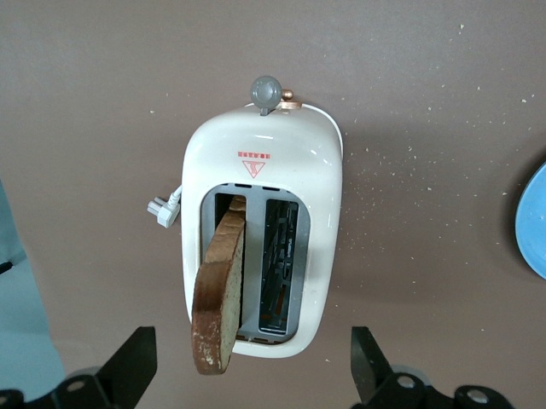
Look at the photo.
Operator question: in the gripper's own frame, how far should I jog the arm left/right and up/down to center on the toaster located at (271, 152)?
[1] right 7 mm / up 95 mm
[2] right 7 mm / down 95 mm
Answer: 1
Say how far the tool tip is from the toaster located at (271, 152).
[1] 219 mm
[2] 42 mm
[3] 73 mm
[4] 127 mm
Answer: 4
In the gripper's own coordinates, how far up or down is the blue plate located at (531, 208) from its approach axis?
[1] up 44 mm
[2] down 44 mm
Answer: 1
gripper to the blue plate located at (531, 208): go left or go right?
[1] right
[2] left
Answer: 1
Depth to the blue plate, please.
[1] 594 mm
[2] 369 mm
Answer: 2
